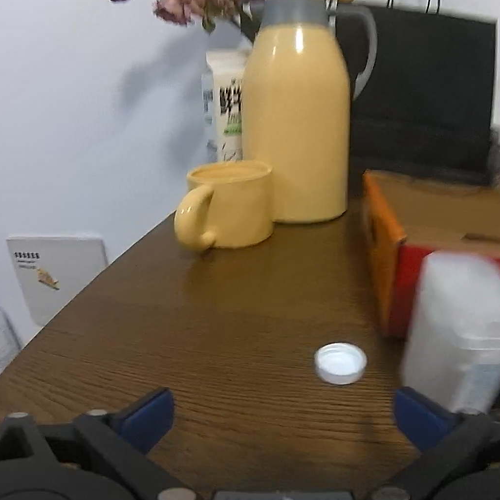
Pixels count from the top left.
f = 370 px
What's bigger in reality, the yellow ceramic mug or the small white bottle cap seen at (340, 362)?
The yellow ceramic mug
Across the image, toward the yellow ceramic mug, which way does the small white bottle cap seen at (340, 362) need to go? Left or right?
Left
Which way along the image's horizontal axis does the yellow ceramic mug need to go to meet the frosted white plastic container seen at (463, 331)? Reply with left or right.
Right
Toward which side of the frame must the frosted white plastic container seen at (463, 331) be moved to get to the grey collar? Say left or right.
Left
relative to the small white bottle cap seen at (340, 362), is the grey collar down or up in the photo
Up
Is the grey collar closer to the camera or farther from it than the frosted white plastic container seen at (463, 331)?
Farther
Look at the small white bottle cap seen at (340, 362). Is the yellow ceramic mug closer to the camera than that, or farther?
Farther
